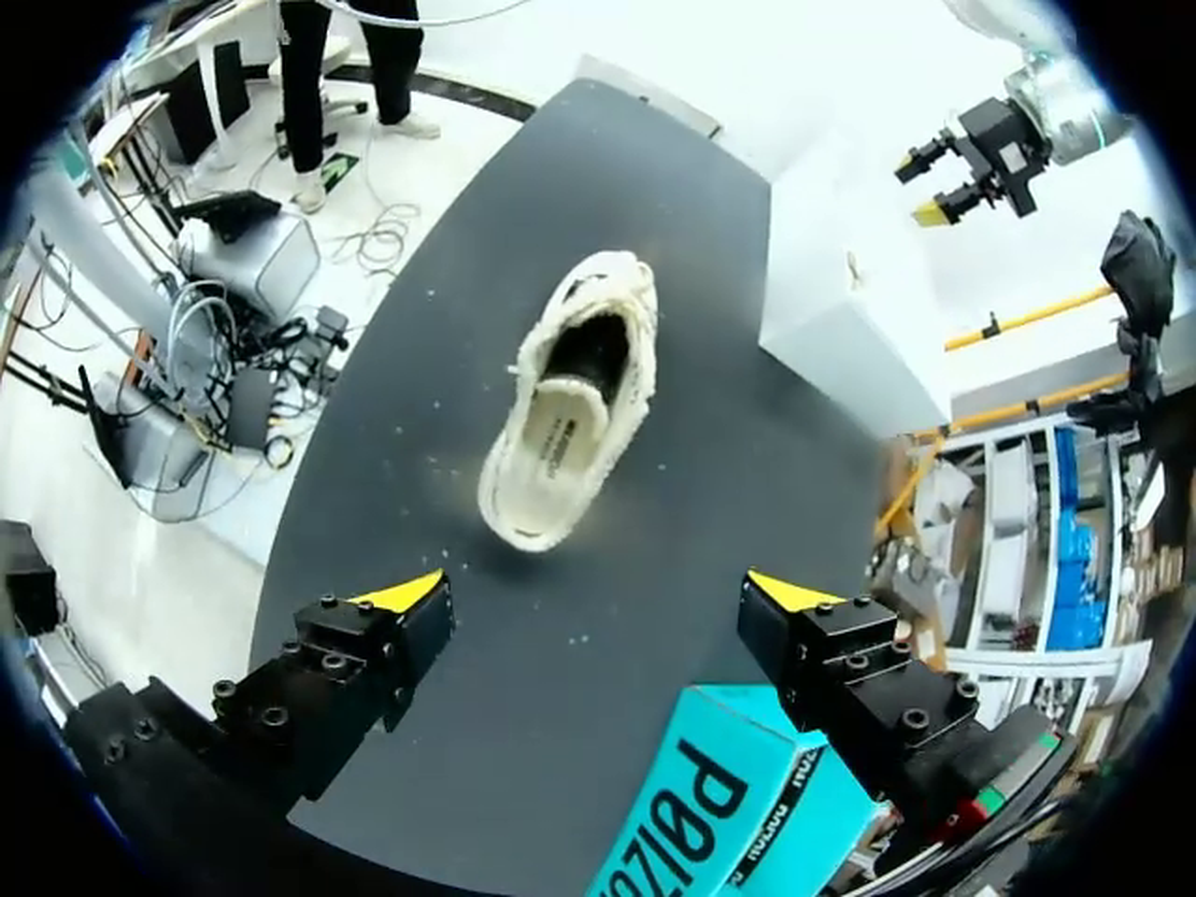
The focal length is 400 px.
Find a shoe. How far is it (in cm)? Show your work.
Location: (587, 355)
Opposite edges: (516, 383), (641, 421)
Apparent span = √((641 − 516)² + (421 − 383)²) = 131 px
True span ≈ 8.4 cm
Distance from the camera = focal length × true span ÷ apparent span = 400 × 8.4 ÷ 131 = 25.6 cm
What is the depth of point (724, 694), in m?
0.313
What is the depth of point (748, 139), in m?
1.046
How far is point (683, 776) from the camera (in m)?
0.261
